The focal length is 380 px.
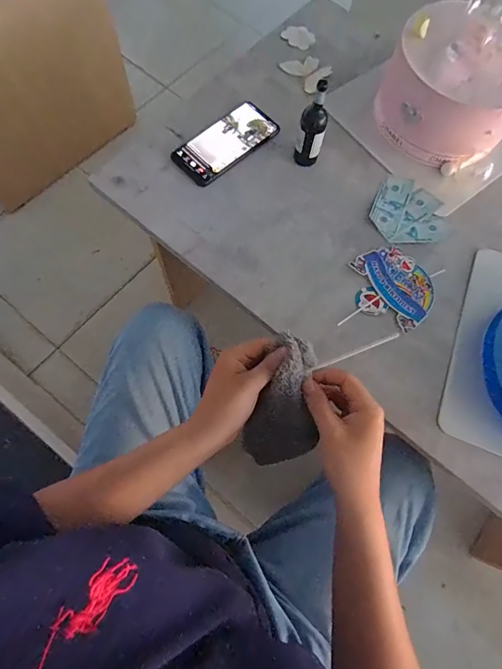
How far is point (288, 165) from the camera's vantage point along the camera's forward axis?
545mm

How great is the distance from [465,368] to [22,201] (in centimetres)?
113.6

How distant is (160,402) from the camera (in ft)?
1.604

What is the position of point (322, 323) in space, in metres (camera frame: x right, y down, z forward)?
(0.090, -0.014, 0.474)

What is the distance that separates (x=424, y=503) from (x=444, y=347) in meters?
0.201

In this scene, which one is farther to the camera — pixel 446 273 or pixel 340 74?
pixel 340 74

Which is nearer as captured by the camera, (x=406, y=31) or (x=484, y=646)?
(x=406, y=31)

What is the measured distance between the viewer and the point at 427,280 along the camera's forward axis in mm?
504

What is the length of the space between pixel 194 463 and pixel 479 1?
2.182 ft

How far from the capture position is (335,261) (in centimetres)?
50.6

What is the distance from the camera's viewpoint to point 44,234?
3.347 ft

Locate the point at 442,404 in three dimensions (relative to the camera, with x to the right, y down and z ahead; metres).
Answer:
(0.230, 0.084, 0.455)

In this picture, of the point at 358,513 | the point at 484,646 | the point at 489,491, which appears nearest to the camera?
the point at 358,513

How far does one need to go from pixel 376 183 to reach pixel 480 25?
229 millimetres

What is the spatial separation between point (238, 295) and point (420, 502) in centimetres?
34.8

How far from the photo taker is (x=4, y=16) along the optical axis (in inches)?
29.20

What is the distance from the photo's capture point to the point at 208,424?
31.9cm

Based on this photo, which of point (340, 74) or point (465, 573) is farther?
point (465, 573)

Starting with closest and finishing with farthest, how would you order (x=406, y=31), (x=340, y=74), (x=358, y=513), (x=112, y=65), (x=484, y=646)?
(x=358, y=513) < (x=406, y=31) < (x=340, y=74) < (x=484, y=646) < (x=112, y=65)

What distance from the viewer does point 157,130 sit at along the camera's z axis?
0.554 meters

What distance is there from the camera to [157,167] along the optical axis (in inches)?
21.21

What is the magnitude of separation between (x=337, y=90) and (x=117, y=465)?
0.622 m

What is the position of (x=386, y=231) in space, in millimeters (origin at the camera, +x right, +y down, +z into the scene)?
(188, -142, 522)
